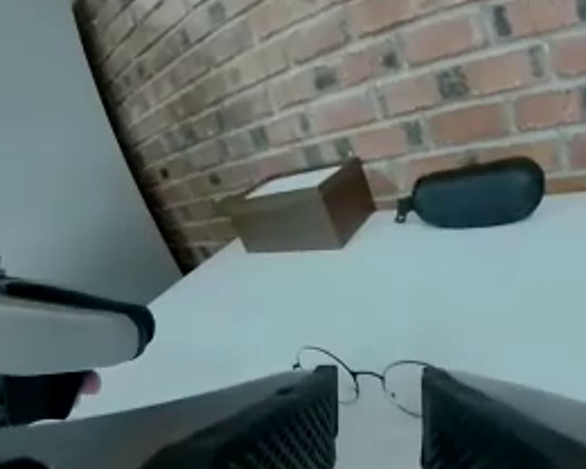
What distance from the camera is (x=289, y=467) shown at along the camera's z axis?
0.087 m

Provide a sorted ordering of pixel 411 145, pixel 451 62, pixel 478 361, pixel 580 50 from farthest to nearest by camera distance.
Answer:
pixel 411 145
pixel 451 62
pixel 580 50
pixel 478 361

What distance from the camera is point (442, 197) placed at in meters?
0.372

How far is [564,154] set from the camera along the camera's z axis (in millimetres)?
335

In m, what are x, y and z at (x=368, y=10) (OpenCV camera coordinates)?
(0.090, -0.303, 0.394)

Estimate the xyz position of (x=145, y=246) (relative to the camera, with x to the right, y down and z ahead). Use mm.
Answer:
(-369, 34, 857)

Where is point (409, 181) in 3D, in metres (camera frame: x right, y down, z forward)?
(0.175, -0.080, 0.492)

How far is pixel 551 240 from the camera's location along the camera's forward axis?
28.6 cm

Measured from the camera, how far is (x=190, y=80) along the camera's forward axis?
25.91 inches

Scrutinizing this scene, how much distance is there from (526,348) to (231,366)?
274 millimetres

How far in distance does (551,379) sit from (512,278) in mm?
118

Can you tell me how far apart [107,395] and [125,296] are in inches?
18.26

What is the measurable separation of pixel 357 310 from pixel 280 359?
0.090 m

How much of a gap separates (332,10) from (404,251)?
1.158ft

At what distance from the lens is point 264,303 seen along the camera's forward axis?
431mm

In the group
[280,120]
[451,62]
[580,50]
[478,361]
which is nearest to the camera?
[478,361]

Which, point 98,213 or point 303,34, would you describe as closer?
point 303,34

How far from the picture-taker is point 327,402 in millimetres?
105

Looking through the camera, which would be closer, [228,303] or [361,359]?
[361,359]

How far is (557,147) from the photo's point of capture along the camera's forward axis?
1.103 feet

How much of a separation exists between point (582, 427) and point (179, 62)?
0.777m

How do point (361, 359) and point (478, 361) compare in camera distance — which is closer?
point (478, 361)

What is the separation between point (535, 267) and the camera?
0.267m
